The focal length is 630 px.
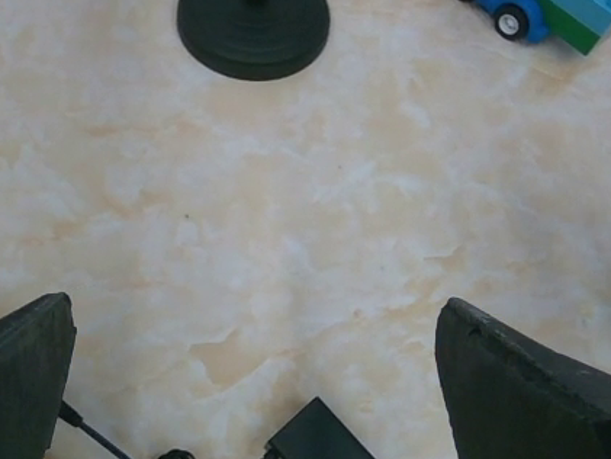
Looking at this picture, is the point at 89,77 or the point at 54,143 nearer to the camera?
the point at 54,143

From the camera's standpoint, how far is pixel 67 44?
42.1cm

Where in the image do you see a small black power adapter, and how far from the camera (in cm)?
[328,458], 30.1 cm

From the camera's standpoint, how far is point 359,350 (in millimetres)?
355

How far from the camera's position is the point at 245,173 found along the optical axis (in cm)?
39.6

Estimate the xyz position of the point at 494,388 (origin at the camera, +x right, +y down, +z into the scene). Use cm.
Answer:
(3.4, 2.9, 11.6)

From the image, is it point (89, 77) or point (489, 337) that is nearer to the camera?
point (489, 337)

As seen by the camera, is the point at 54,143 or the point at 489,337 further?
the point at 54,143

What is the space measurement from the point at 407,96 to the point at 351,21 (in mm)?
75

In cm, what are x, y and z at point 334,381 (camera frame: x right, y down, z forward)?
(1.5, 8.3, 34.5)

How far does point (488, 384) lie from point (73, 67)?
378mm

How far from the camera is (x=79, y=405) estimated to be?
318mm

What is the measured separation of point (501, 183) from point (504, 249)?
47 millimetres

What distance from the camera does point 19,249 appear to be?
1.149 ft

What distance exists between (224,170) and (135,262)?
82 millimetres

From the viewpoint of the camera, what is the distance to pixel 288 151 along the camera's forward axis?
1.338 feet

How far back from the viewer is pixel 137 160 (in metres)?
0.388

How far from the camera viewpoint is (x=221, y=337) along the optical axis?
346mm
